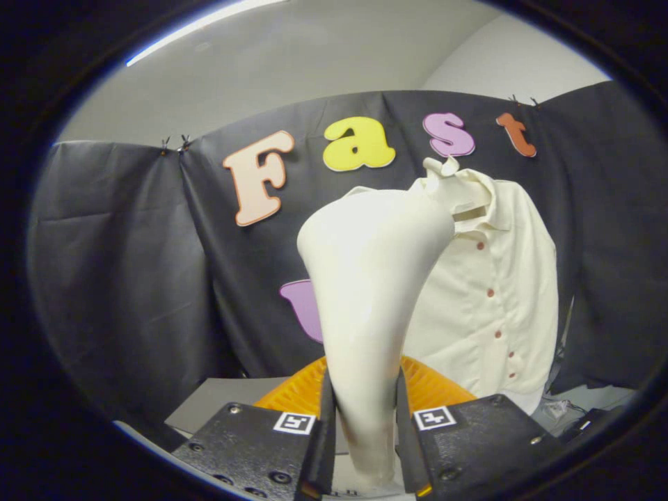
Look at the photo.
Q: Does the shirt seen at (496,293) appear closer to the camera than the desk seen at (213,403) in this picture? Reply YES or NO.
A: YES
